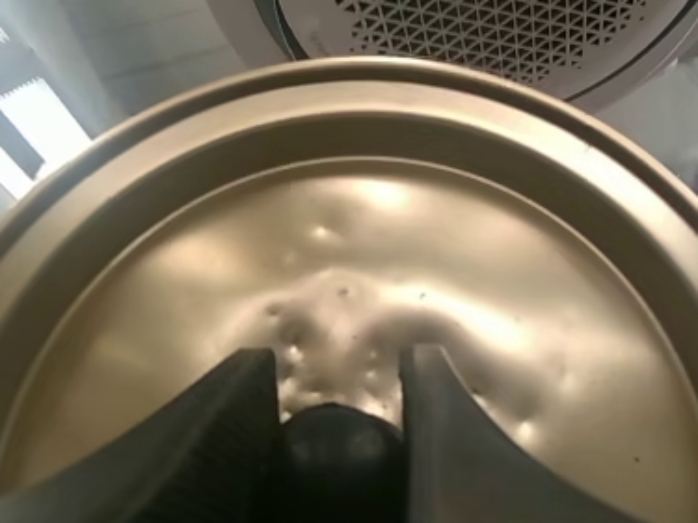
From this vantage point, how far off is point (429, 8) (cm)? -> 123.9 cm
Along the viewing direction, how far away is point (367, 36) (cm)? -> 129.1 cm
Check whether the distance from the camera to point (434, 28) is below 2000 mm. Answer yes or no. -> yes
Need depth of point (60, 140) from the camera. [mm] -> 1481 mm
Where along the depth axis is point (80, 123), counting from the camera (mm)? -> 1474 mm
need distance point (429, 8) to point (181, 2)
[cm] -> 138.3 cm
